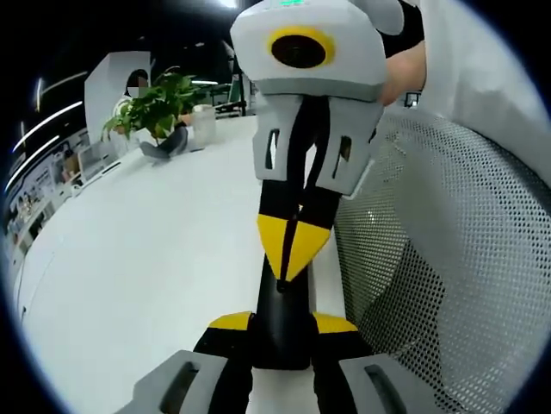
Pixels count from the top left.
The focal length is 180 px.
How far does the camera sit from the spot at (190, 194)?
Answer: About 280 millimetres.
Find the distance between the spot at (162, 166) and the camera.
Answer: About 419 millimetres.
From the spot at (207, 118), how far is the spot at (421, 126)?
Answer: About 558 millimetres.
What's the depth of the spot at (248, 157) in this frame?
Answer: About 411 millimetres.
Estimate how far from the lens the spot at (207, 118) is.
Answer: About 466 millimetres.
